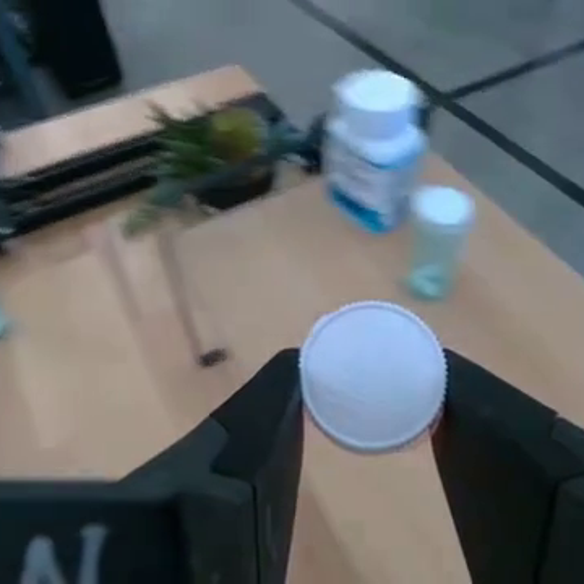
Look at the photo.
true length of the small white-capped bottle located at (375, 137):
9.0 centimetres.
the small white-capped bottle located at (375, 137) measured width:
5.8 centimetres.
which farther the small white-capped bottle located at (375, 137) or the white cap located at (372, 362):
The small white-capped bottle.
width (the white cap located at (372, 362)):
2.5 centimetres.
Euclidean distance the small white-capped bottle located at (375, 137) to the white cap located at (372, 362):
21.0 centimetres.
